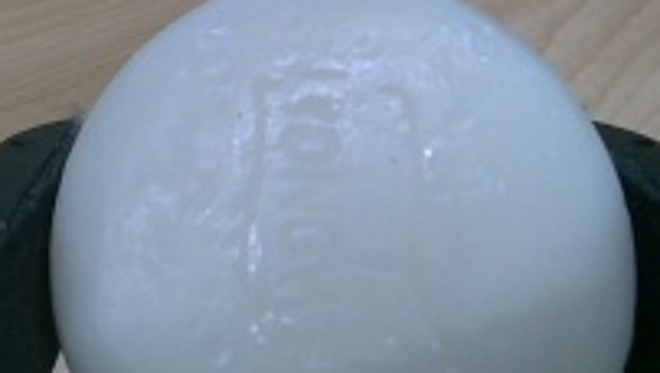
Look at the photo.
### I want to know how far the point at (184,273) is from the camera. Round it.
That's 7 centimeters.

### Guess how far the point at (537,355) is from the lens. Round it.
About 7 centimeters.

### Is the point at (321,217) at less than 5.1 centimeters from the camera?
no

